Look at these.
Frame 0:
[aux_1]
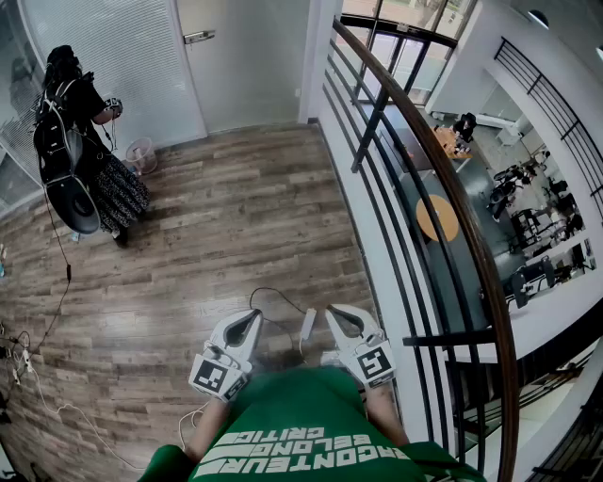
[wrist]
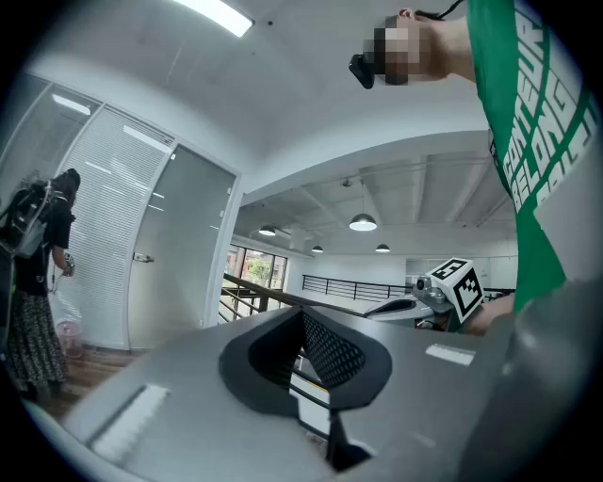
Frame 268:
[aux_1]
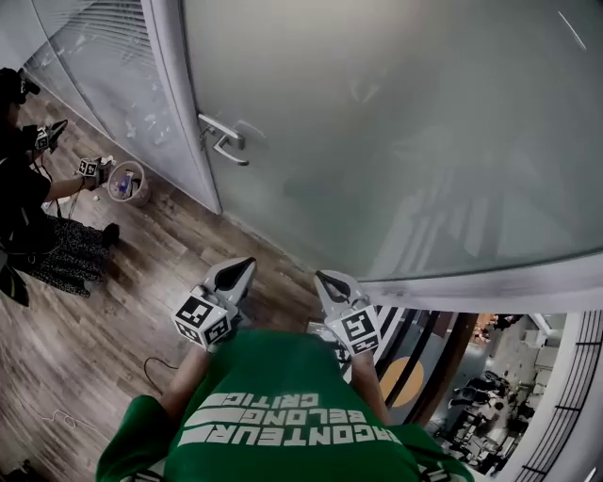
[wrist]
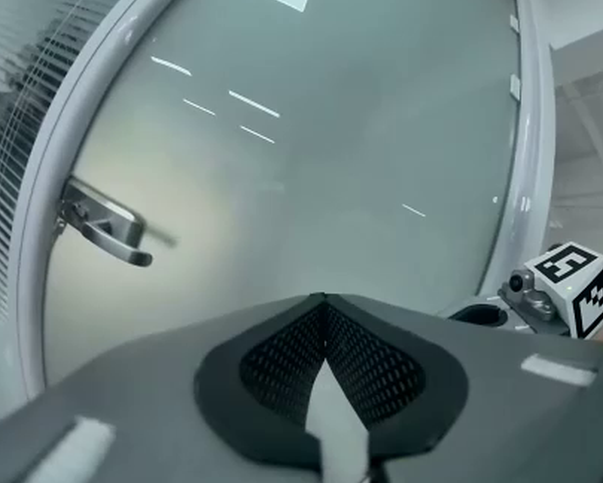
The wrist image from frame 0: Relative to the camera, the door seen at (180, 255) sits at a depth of 4.0 feet.
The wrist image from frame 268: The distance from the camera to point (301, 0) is 0.9 feet.
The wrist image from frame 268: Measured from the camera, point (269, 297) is 1.2 feet away.
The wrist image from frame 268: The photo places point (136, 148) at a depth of 1.0 feet.
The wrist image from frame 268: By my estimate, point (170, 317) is 1.2 feet from the camera.
